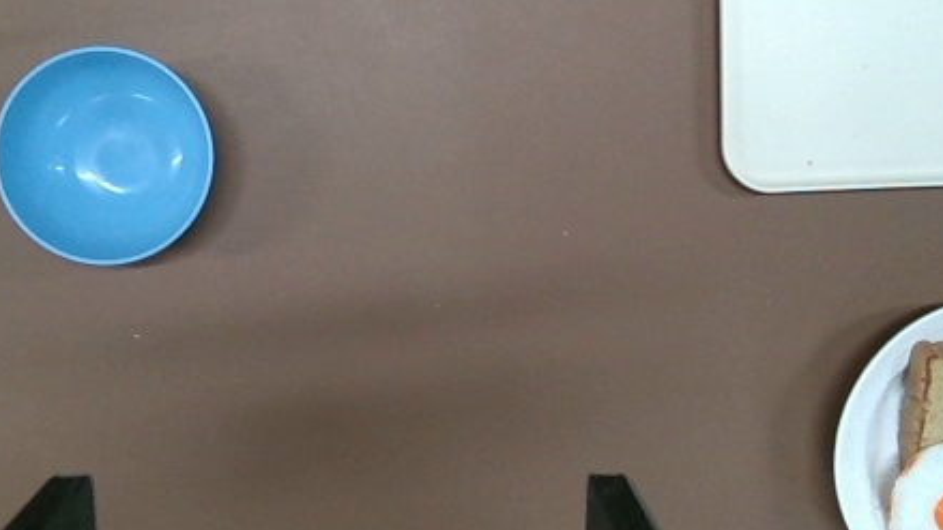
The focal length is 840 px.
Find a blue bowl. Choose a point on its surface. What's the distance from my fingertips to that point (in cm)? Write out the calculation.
Where the fingertips would meet: at (343, 493), depth ≈ 16.4 cm
Blue bowl: at (99, 138), depth ≈ 54.4 cm
Forward = object depth − fingertip depth = 54.4 − 16.4 = 38.0 cm
Right of the fingertips ≈ -18.3 cm
Down from the fingertips ≈ -8.9 cm
Total distance = √(forward² + right² + down²) = √(38.0² + (-18.3)² + (-8.9)²) = 43.1 cm
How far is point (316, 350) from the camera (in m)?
0.569
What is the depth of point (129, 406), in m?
0.566
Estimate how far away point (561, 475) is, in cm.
58.0
